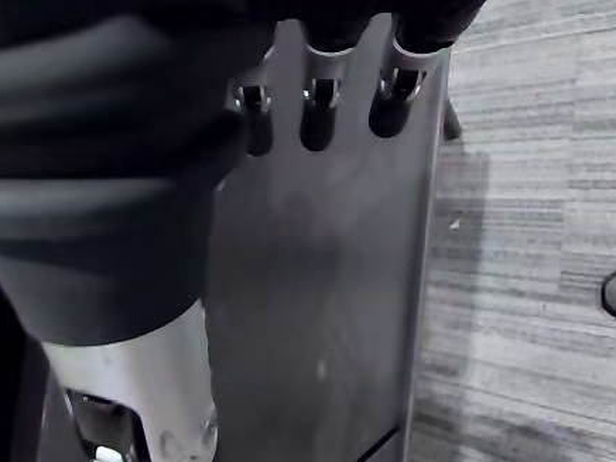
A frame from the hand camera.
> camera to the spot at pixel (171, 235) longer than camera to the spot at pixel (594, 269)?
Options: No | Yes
No
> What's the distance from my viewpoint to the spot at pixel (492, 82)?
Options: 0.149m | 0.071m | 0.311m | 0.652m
0.652m
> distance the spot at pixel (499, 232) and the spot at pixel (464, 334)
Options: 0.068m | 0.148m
0.148m
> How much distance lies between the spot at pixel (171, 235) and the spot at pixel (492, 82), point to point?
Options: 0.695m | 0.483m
0.695m
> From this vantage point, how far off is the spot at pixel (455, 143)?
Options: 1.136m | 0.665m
0.665m
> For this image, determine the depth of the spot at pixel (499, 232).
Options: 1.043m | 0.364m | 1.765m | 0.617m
0.617m
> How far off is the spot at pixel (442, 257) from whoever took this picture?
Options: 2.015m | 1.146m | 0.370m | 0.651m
0.651m
